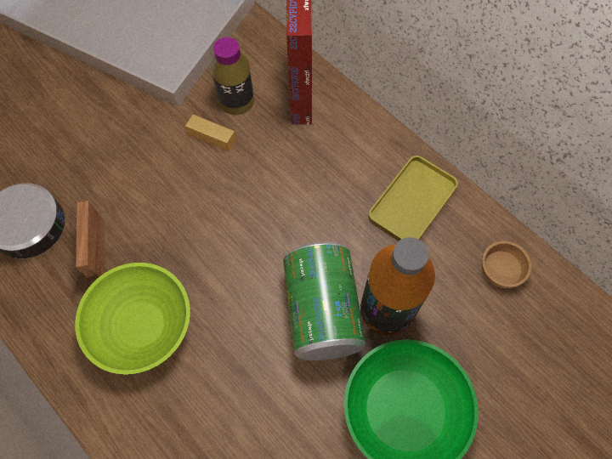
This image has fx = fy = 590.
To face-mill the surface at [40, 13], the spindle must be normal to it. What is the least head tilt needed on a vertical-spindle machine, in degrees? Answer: 0 degrees
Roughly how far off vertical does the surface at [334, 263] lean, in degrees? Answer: 65 degrees
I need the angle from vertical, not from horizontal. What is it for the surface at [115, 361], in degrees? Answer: 40 degrees
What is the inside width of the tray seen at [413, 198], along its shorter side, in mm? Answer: 62 mm
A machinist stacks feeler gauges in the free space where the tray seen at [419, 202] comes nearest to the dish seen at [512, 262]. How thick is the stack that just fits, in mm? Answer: 69 mm
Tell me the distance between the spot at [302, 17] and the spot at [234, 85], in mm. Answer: 133 mm
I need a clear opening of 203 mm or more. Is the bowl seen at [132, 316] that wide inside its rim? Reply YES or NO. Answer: NO
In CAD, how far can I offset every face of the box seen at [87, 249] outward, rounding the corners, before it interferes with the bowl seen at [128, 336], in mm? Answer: 9 mm
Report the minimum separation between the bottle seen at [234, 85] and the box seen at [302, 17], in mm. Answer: 49 mm
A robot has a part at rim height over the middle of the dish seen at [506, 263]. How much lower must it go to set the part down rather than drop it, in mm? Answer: 15 mm
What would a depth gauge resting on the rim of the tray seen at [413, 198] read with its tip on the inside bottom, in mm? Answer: 9 mm
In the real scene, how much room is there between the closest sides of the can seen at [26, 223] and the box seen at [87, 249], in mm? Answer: 34 mm
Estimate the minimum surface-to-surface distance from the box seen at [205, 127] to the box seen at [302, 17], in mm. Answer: 73 mm
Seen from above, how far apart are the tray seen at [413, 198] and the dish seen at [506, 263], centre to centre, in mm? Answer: 129 mm
